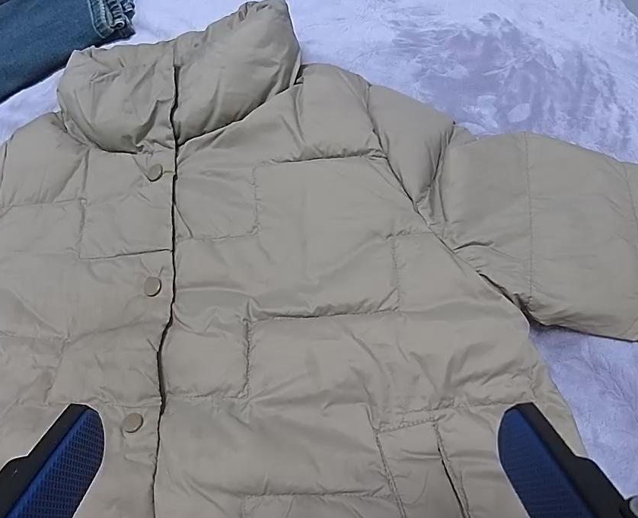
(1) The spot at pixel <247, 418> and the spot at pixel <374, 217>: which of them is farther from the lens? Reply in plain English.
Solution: The spot at pixel <374, 217> lies farther out.
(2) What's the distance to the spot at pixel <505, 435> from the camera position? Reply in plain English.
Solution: I'd estimate 10.6 centimetres.
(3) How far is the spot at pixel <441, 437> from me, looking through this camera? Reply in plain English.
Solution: Somewhere near 27.3 centimetres.
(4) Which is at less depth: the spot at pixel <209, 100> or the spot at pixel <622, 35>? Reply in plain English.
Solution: The spot at pixel <209, 100>, by the look of it.
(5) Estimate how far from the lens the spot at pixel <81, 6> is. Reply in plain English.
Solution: Estimated at 51.2 centimetres.
